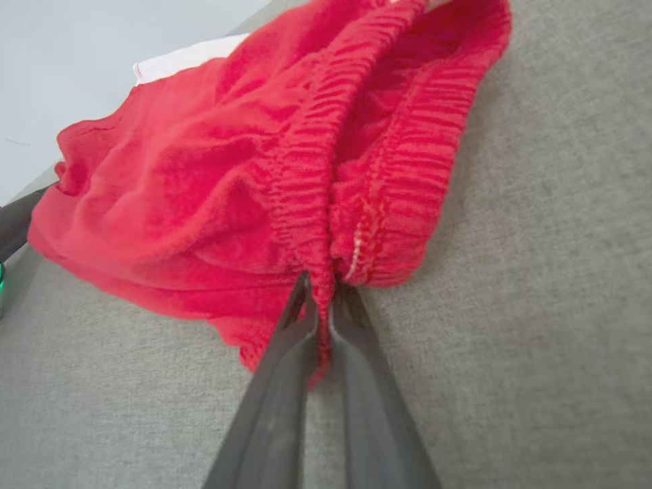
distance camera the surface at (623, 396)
6.4 cm.
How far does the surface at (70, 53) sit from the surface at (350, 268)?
58.2 cm.
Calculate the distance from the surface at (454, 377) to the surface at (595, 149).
6.9 cm.
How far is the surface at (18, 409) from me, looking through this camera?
17.4 cm.
